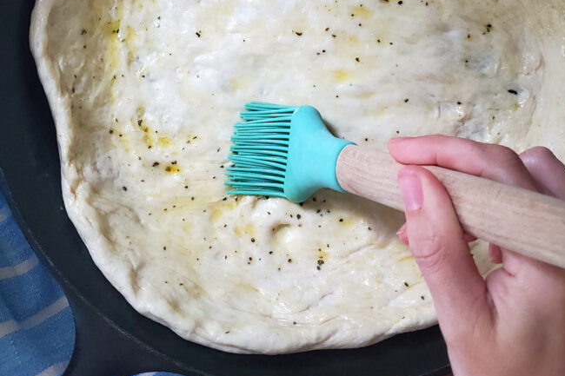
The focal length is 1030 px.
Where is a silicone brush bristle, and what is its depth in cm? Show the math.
Position in the image: (282, 152)
Endpoints: (230, 150), (337, 155)
Span in pixels = √((337 - 230)² + (155 - 150)²) = 107 px
True span ≈ 5.0 cm
Depth = focal length · true span / span in pixels = 1030 · 5.0 / 107 = 48.1 cm
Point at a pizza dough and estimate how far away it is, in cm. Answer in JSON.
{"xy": [309, 9], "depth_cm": 50.2}
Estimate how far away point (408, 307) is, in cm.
46.8
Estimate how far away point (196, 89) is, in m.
0.498
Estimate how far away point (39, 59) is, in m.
0.462
